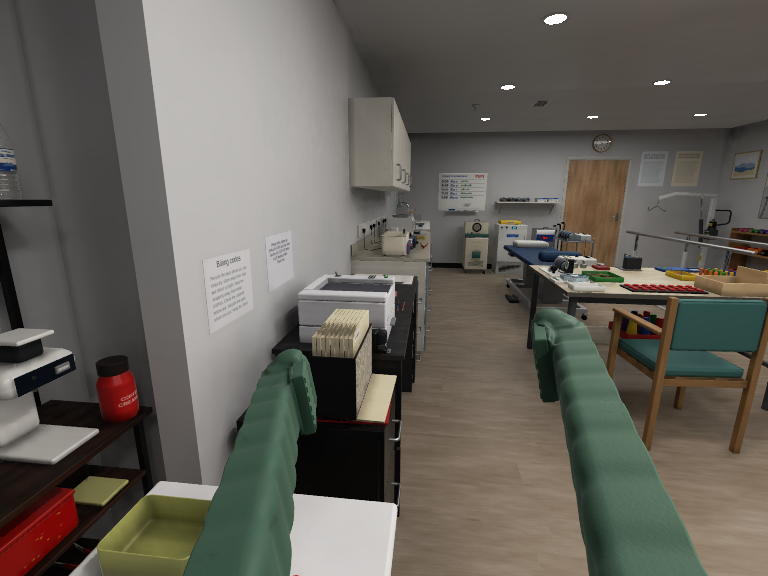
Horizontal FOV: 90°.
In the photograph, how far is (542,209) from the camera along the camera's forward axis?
276.42 inches

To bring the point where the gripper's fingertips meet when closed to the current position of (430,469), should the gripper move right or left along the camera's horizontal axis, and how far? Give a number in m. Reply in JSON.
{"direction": "right", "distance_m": 0.214}

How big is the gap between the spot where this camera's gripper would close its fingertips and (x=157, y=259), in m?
0.929

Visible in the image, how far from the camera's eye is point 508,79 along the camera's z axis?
3.809 m

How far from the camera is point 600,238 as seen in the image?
701.9 centimetres

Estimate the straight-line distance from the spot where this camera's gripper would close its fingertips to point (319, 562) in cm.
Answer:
35.2

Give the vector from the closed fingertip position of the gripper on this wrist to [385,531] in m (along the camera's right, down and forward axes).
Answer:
(-0.019, 0.260, 0.248)

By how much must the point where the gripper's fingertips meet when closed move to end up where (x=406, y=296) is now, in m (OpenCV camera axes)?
(0.116, 0.008, 2.101)

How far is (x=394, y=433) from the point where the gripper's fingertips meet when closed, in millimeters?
1384

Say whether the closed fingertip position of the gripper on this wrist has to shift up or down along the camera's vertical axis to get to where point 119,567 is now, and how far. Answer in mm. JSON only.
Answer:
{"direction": "down", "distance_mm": 254}

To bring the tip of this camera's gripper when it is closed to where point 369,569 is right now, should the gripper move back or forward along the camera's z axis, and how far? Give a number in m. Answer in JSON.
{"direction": "forward", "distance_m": 0.199}

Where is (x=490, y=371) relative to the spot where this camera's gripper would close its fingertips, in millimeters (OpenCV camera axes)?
(822, 617, 2791)

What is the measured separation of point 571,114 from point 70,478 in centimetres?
633.1

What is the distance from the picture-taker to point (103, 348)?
3.939ft

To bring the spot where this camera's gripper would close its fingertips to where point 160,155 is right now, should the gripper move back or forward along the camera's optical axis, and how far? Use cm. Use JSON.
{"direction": "forward", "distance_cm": 65.4}

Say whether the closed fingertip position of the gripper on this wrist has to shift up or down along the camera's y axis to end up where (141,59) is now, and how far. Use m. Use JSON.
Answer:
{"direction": "up", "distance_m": 0.547}

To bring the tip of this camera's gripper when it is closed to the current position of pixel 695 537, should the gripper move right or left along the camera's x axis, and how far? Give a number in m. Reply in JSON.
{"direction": "right", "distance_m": 1.243}

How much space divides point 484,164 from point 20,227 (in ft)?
22.625

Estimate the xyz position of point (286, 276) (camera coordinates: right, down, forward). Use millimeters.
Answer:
(-429, -51, 1678)

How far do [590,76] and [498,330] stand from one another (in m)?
2.640
